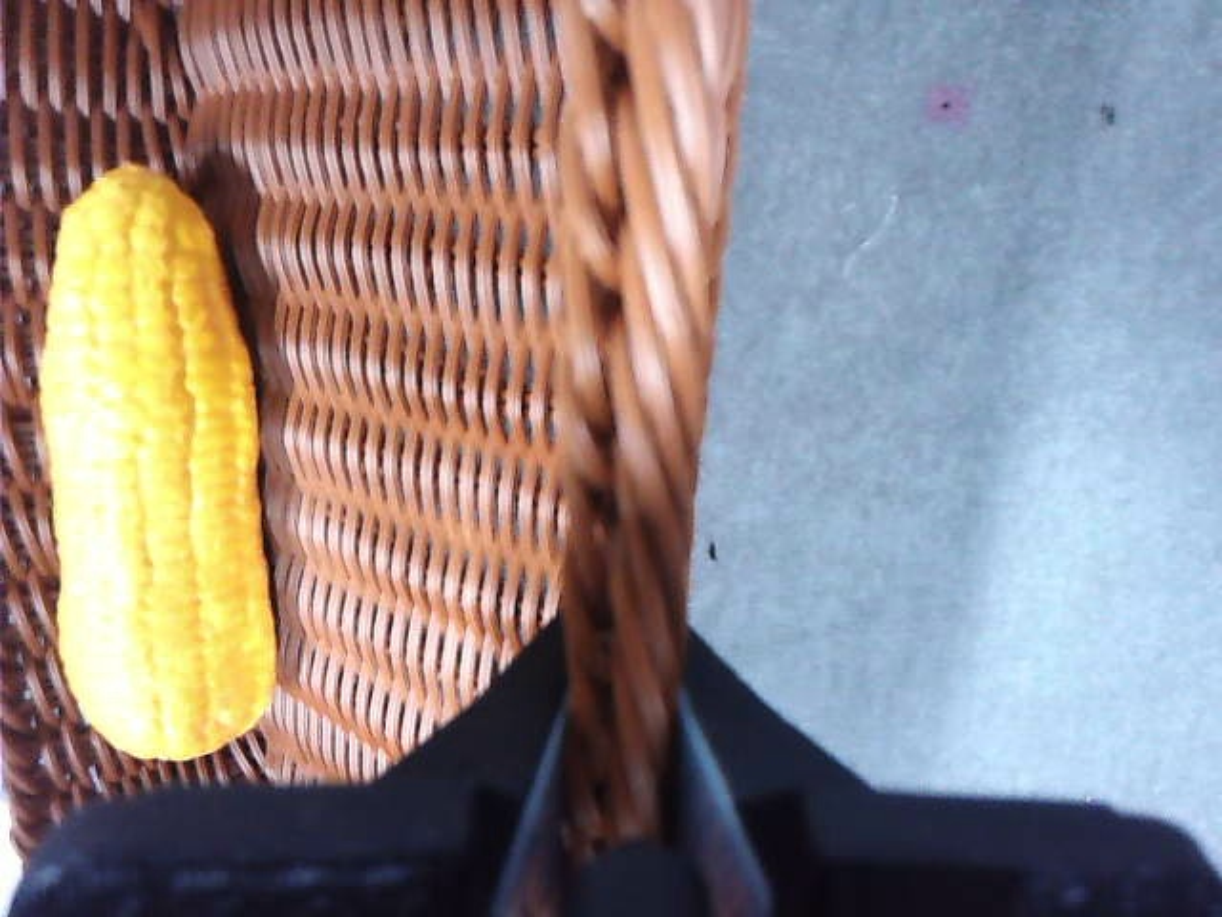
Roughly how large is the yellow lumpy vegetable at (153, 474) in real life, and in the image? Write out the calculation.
Real span ≈ 12.7 cm
Opposite edges: (131, 166), (175, 758)
Span in the image = √((175 − 131)² + (758 − 166)²) = 594 px
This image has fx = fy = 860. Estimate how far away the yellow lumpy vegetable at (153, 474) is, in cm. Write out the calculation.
Depth = focal length × real span / span in the image = 860 × 12.7 / 594 = 18.4 cm
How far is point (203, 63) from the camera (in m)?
0.191
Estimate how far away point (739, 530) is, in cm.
25.8
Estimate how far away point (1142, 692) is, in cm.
23.1
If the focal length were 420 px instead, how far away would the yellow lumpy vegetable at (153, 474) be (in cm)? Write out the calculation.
Depth = focal length × real span / span in the image = 420 × 12.7 / 594 = 9.0 cm
